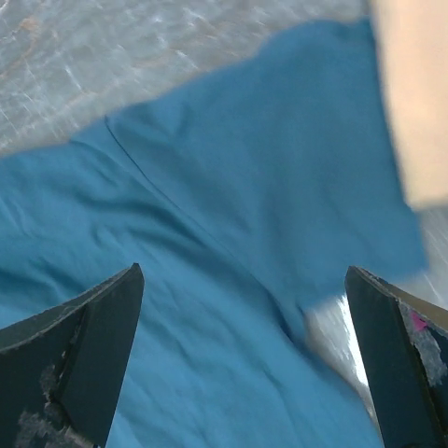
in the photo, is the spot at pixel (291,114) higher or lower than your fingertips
higher

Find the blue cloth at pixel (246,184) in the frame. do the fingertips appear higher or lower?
lower

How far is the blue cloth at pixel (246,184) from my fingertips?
roughly 12.3 centimetres

